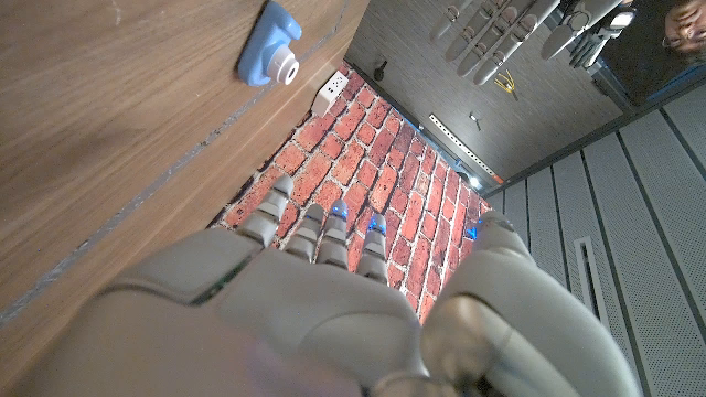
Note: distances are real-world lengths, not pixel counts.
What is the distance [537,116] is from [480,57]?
1.90 meters

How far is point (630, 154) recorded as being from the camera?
1.44m

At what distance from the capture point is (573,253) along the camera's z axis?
1392 mm

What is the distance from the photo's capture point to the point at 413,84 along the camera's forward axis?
74.66 inches

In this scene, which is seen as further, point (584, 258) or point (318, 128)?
point (584, 258)

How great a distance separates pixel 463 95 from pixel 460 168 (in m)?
0.61

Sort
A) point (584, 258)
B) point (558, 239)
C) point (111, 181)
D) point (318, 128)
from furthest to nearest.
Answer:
point (558, 239) > point (584, 258) > point (318, 128) > point (111, 181)

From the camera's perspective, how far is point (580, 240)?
1.40 meters

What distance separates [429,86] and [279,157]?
1601 millimetres

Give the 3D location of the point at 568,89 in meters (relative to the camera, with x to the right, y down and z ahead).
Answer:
(1.352, -0.695, 1.571)

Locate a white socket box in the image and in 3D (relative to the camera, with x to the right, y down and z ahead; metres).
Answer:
(330,85), at (-0.082, -0.338, 0.736)

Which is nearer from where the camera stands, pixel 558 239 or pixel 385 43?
pixel 558 239

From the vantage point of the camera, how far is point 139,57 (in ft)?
0.53

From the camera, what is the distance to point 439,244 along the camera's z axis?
0.84 meters

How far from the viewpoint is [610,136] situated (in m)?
1.61

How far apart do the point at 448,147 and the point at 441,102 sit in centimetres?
37.4

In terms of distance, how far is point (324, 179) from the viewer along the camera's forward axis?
0.70m

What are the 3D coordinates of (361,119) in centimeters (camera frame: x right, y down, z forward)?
(1.2, -28.9, 87.6)
